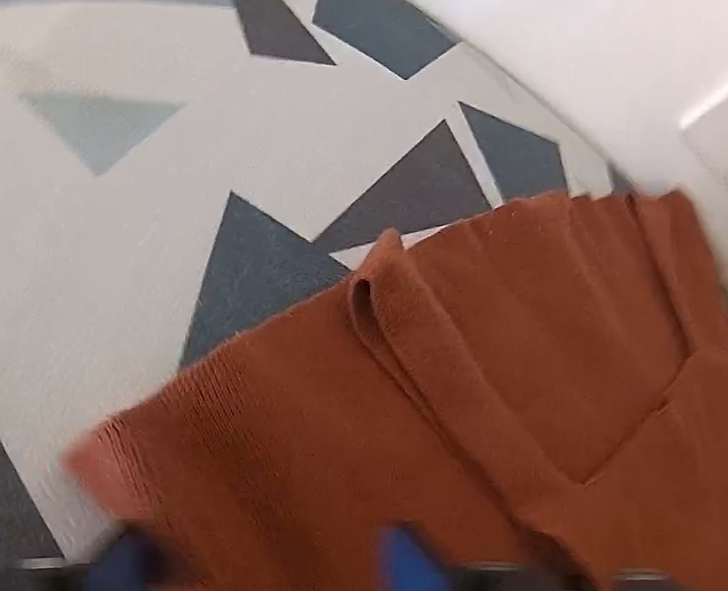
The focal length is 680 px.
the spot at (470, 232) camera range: 0.28 m
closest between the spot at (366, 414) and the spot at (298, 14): the spot at (366, 414)
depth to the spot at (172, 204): 0.22 m
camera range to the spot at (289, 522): 0.18 m
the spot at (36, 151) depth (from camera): 0.20 m
